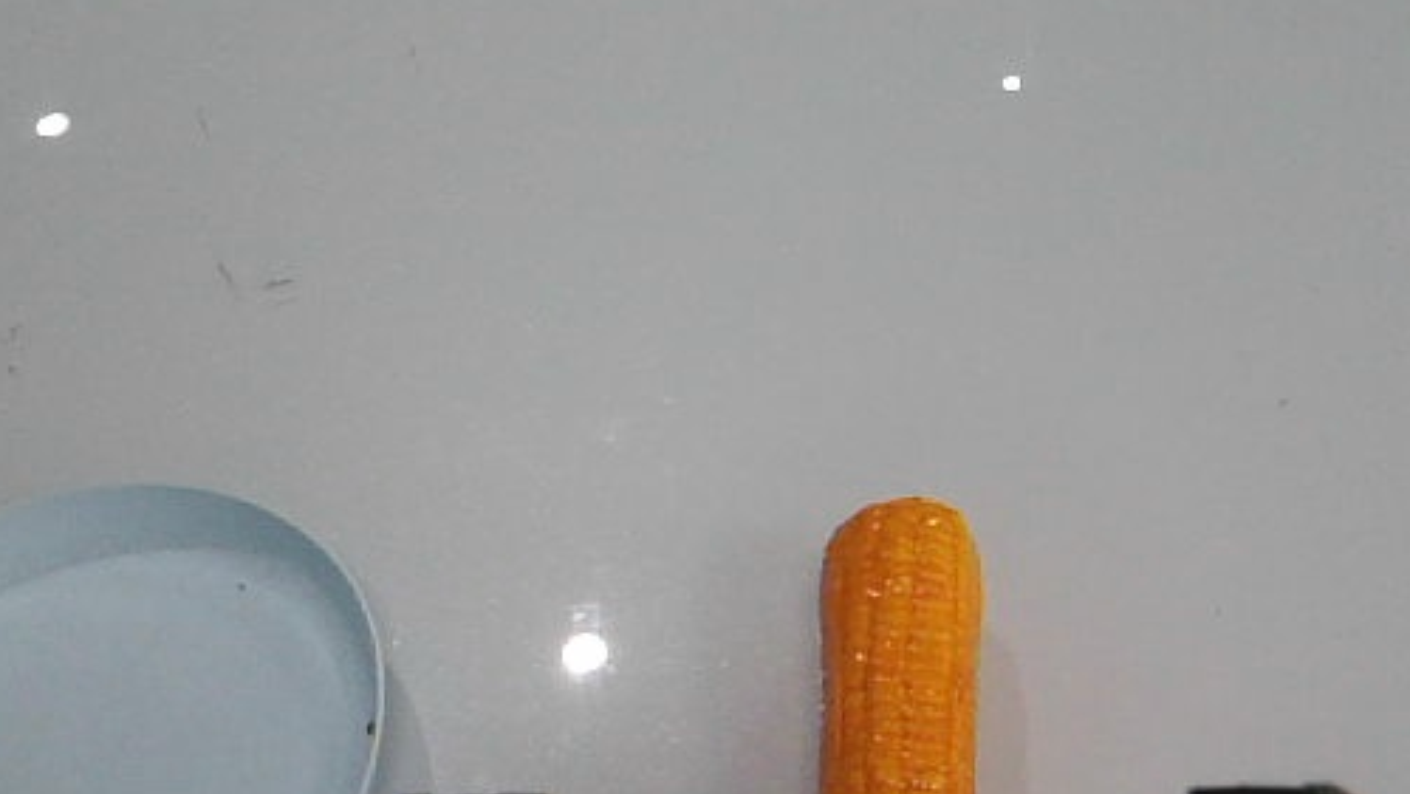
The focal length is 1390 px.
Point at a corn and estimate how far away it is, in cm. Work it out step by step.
Location: (905, 583)
Edges: (822, 756), (972, 760)
Span in pixels = √((972 - 822)² + (760 - 756)²) = 150 px
True span ≈ 3.6 cm
Depth = focal length · true span / span in pixels = 1390 · 3.6 / 150 = 33.4 cm
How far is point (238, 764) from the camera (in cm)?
39.0
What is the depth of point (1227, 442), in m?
0.440
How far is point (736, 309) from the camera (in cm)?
48.4
